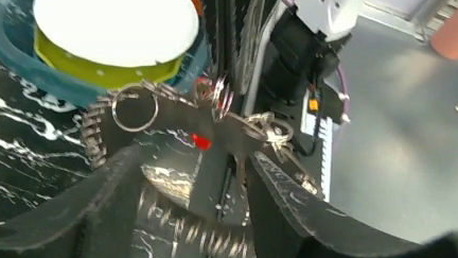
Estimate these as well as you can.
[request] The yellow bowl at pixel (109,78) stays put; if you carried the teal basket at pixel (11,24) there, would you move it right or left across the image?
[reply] Right.
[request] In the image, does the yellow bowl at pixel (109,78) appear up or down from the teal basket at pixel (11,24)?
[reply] Down.
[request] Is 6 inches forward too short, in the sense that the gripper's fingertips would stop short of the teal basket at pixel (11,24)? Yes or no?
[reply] Yes.
